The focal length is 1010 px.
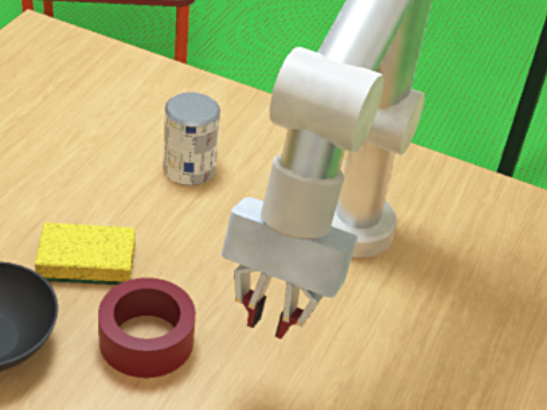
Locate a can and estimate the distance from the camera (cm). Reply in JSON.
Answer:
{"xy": [191, 139], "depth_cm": 133.2}

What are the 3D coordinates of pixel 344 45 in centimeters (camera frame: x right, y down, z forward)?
(6.8, -15.2, 96.4)

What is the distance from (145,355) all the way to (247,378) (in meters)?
0.123

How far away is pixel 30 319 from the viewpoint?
3.852ft

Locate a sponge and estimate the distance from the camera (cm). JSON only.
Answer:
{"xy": [85, 253], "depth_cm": 123.3}

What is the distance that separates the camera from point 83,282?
123.6 centimetres

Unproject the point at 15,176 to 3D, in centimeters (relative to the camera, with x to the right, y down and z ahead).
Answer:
(-35.0, -3.8, 137.0)

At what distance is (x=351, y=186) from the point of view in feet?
4.170

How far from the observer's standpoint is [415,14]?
3.614 feet

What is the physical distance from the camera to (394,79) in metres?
1.155

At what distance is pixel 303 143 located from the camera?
3.152 feet

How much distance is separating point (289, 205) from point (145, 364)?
279 mm

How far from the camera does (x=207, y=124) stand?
52.14 inches

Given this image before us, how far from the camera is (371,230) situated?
4.291ft
